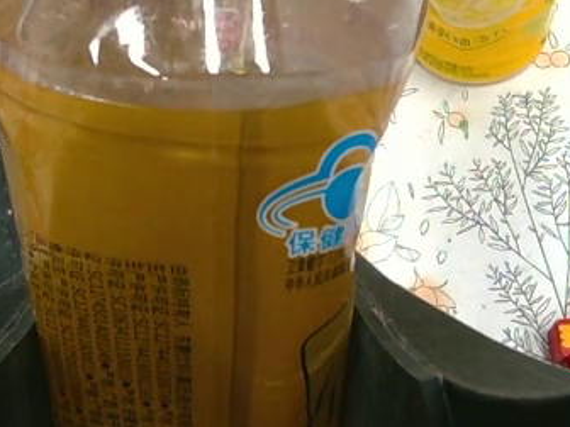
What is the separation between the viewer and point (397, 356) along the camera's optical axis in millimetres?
82

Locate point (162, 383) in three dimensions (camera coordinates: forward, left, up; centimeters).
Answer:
(8.6, 1.6, -2.2)

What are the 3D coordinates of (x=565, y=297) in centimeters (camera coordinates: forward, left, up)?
(28.9, -11.4, -3.4)

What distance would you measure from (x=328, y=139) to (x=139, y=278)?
0.027 meters

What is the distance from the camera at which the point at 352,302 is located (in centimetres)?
9.9

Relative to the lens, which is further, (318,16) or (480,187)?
(480,187)

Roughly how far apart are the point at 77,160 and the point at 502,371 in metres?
0.051

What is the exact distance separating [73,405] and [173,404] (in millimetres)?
15

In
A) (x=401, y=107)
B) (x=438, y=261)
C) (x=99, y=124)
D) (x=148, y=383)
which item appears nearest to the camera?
(x=99, y=124)

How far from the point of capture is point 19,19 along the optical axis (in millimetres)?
71

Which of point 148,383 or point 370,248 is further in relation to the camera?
point 370,248

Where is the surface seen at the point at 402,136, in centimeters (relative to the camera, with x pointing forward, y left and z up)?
(32.8, -5.6, 3.8)

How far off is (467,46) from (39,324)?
0.259 meters

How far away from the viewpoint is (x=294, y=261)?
77mm

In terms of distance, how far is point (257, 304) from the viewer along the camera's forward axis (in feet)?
0.260

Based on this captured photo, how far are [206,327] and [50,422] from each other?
0.032 meters

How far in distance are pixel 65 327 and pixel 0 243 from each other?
0.290 m

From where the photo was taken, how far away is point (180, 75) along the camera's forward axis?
0.209 ft

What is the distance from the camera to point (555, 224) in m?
0.301

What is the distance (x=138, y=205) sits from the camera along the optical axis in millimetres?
70

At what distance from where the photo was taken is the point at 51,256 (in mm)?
79

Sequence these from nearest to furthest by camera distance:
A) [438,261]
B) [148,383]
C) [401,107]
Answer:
1. [148,383]
2. [438,261]
3. [401,107]

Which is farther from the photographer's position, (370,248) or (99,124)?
(370,248)
